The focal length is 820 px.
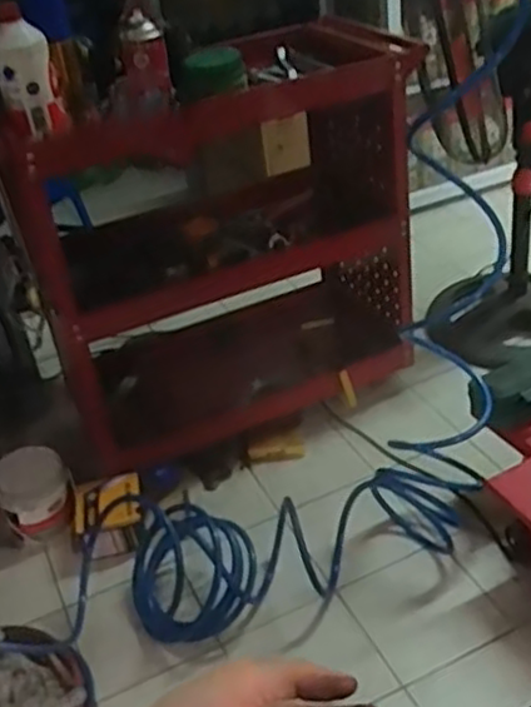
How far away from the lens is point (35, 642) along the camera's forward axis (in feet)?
3.852

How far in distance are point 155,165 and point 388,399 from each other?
1.404 meters

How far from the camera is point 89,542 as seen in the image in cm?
136.5

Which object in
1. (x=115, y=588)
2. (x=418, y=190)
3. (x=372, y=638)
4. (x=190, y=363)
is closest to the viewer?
(x=372, y=638)

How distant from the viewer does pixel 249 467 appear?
1.547 meters

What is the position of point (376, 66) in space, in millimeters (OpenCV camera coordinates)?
(176, -455, 1281)

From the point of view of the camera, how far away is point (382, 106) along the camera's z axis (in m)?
1.371

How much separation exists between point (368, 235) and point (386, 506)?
47.6 cm

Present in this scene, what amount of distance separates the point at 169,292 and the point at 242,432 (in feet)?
1.041

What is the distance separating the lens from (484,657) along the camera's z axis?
1182 mm

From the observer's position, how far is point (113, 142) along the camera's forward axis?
3.899 feet

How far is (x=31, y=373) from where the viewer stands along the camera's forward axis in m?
1.692

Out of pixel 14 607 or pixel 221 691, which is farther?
pixel 14 607

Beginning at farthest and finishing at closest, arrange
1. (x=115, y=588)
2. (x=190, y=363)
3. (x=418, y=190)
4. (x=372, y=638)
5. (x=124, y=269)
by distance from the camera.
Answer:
1. (x=418, y=190)
2. (x=190, y=363)
3. (x=124, y=269)
4. (x=115, y=588)
5. (x=372, y=638)

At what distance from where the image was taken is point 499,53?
4.698 ft

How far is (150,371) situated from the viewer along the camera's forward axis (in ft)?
5.792

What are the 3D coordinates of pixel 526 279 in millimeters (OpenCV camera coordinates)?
(572, -162, 1781)

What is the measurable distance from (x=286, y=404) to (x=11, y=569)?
0.558m

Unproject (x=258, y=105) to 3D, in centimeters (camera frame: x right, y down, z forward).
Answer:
(-1.1, -39.8, 129.9)

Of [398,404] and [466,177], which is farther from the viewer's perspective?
[466,177]

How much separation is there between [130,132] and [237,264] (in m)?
0.288

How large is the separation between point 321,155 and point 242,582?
0.830 meters

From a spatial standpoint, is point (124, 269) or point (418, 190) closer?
point (124, 269)
